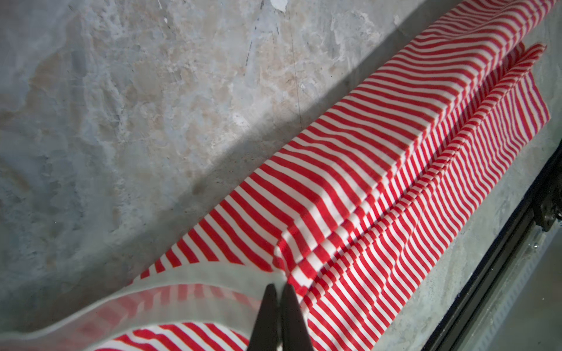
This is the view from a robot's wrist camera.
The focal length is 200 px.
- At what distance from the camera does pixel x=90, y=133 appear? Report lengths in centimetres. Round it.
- 11 cm
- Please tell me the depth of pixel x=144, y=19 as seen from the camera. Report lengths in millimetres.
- 116 mm
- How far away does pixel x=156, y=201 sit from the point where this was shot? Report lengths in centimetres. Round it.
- 13 cm
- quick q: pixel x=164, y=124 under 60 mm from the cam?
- no
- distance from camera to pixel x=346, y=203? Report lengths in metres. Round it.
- 0.13 m
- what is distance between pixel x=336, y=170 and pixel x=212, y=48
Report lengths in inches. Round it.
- 4 in
